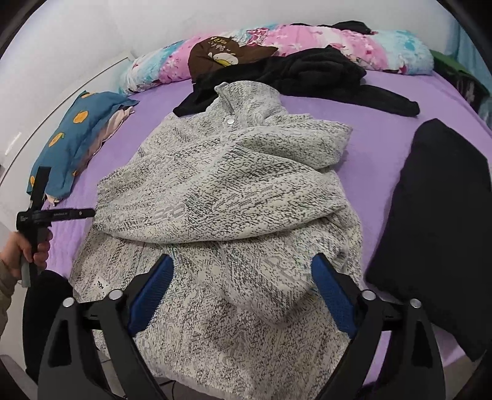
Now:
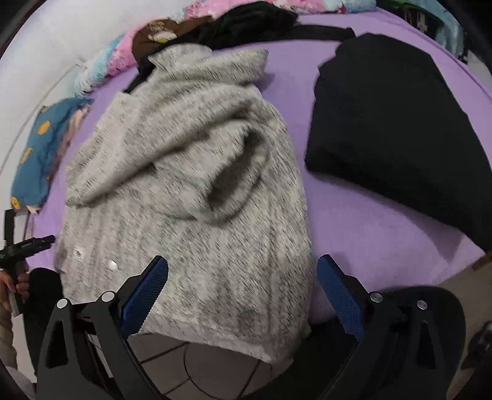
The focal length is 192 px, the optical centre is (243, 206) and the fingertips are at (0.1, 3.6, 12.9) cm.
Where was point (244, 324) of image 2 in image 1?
[276, 399]
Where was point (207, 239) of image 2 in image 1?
[263, 332]
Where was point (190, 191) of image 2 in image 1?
[266, 299]
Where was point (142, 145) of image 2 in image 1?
[211, 222]
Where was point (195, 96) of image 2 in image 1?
[283, 181]
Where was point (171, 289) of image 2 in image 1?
[212, 362]
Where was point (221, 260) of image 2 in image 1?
[273, 353]
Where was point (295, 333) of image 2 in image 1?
out of view
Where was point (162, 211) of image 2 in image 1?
[219, 294]
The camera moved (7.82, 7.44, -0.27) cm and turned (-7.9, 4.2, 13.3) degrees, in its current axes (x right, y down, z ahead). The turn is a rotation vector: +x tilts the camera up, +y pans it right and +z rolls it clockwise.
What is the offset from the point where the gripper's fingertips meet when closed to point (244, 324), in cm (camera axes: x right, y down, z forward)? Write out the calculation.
In image 1: (276, 399)
Lens distortion: too large to triangulate
Estimated depth ≈ 16.9 cm
Right of the camera ≈ 0.0 cm
Down from the camera ≈ 12.0 cm
From the fingertips = (right, down, depth) − fingertips = (0.0, 12.0, 16.9) − (0.1, 3.6, 12.9) = (-0.1, 8.4, 4.0) cm
Between the fingers? no
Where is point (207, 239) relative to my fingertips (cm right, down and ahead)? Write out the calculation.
In image 1: (263, 332)
Lens distortion: too large to triangulate
Estimated depth ≈ 20.8 cm
Right of the camera = (x − centre x) × depth ÷ focal length = (207 − 243) × 20.8 ÷ 192 = -3.9 cm
Down from the camera = (y − centre y) × depth ÷ focal length = (239 − 206) × 20.8 ÷ 192 = 3.6 cm
From the fingertips = (right, down, depth) − fingertips = (-3.9, 3.6, 20.8) − (0.1, 3.6, 12.9) = (-4.0, 0.0, 7.9) cm
Between the fingers? no
